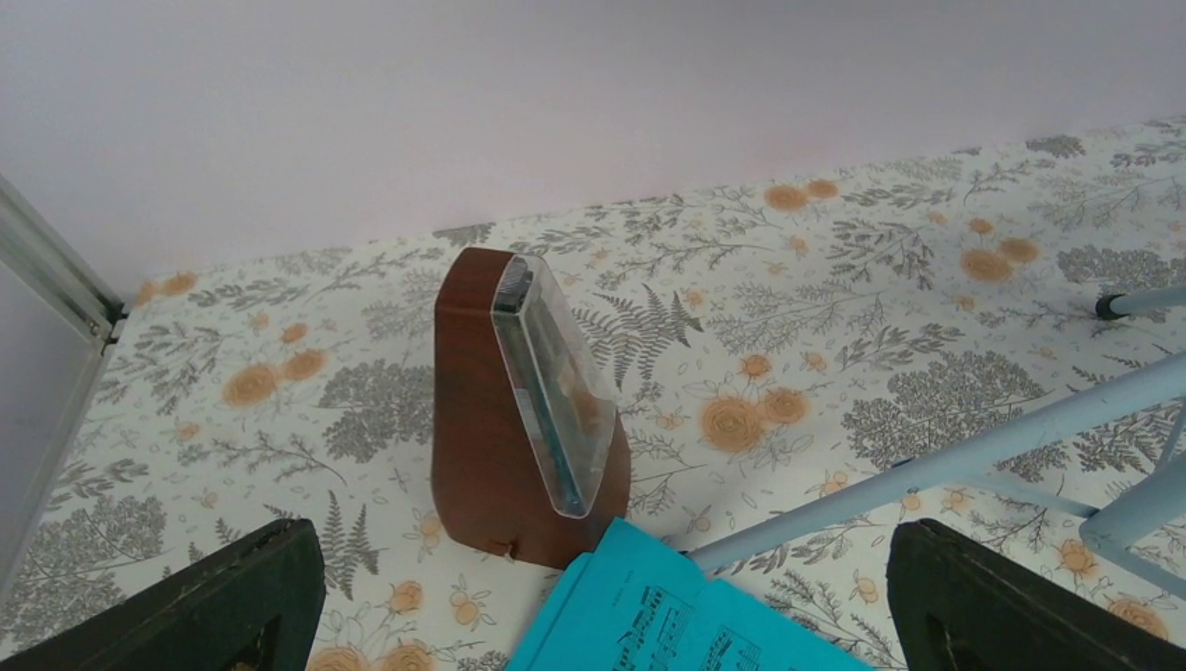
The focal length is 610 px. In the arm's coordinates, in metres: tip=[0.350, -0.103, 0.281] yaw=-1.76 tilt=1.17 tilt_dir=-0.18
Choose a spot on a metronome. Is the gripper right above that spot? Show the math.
Metronome: pixel (529, 436)
Going straight down, the gripper lands: below the picture
Offset right in the picture ≈ -0.040 m
Offset up in the picture ≈ 0.113 m
Picture right, in the arm's axes = (cos(yaw), sin(yaw)) = (cos(-1.76), sin(-1.76)) = (-0.188, -0.982)
Picture up, in the arm's axes = (-sin(yaw), cos(yaw)) = (0.982, -0.188)
Move = offset right · picture right + offset up · picture up = -0.040 · (-0.188, -0.982) + 0.113 · (0.982, -0.188) = (0.118, 0.018) m
Goal = tip + move = (0.350, -0.103) + (0.118, 0.018) = (0.468, -0.085) m
Distance to move = √(0.118² + 0.018²) = 0.119 m
Lined up (within 0.02 m)? 0.119 ≥ 0.02, so no
